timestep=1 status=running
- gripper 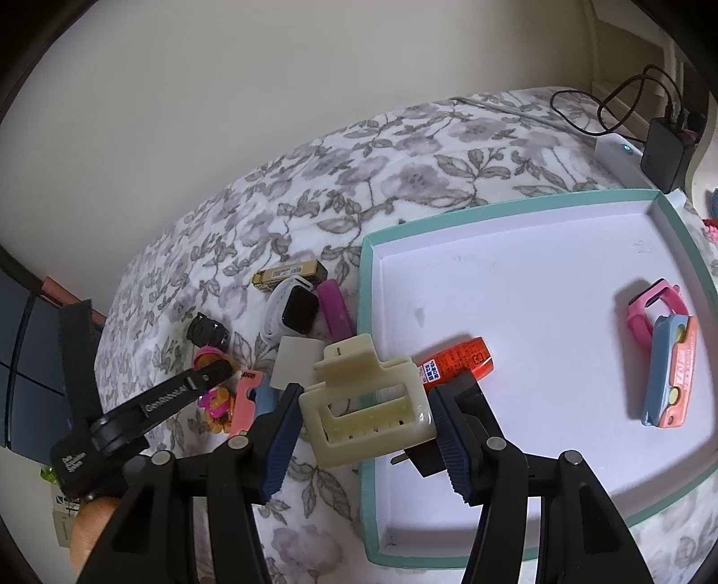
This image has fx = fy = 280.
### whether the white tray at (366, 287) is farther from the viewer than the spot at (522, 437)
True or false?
True.

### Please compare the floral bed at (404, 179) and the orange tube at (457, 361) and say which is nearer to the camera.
The orange tube.

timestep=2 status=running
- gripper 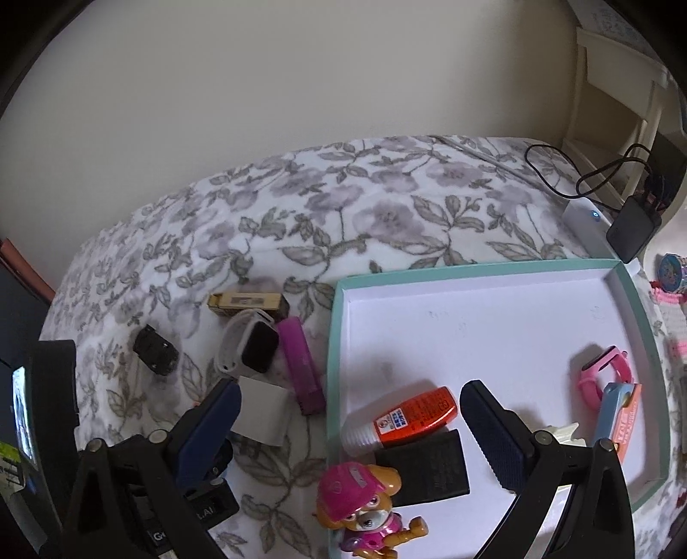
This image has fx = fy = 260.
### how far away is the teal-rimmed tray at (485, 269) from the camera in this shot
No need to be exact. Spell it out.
Seven inches.

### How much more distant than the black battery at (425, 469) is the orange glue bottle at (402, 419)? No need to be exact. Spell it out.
One inch.

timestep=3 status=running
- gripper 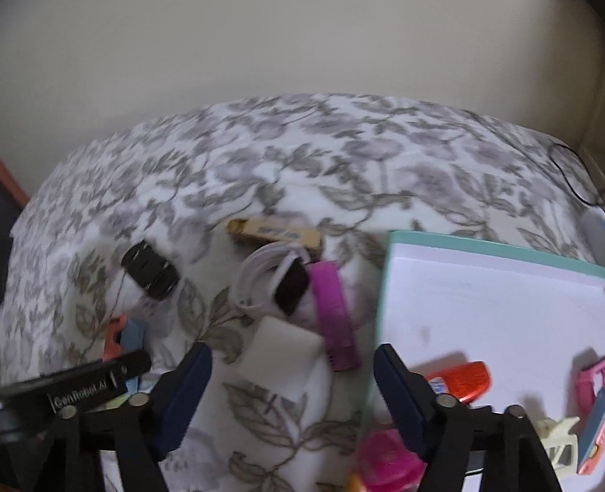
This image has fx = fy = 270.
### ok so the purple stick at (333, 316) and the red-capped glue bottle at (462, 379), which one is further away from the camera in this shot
The purple stick.

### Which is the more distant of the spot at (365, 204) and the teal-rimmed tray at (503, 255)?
The spot at (365, 204).

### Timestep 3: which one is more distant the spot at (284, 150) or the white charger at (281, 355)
The spot at (284, 150).

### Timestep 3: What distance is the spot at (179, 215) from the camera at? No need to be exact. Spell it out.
Eleven inches.

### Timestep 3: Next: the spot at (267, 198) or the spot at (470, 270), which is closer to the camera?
The spot at (470, 270).

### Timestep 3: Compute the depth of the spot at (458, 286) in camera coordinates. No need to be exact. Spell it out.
Seven inches.

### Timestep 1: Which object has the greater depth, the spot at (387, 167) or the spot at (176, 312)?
The spot at (176, 312).

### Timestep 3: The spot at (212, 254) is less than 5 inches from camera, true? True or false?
False.

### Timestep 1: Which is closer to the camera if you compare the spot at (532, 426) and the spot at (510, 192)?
The spot at (532, 426).

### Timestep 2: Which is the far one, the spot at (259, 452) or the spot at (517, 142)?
The spot at (517, 142).

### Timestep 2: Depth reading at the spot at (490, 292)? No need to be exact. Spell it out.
Eight inches.

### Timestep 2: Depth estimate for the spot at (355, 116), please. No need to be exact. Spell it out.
Fourteen inches.

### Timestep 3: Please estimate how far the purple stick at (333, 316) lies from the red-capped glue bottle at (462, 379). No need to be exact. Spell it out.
Four inches.

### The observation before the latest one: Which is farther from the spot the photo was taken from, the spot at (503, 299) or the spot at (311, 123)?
The spot at (311, 123).

